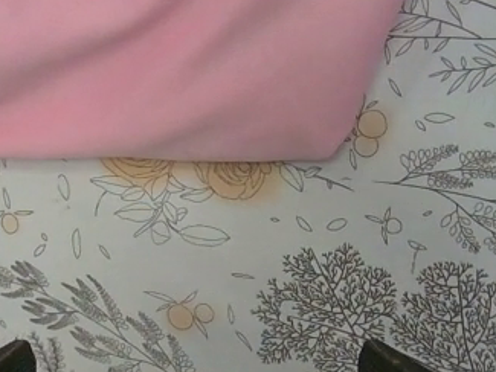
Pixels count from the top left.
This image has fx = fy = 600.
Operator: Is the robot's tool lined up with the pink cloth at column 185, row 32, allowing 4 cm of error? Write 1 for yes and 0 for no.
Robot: 1
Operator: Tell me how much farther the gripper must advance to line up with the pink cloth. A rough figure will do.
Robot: 11 cm
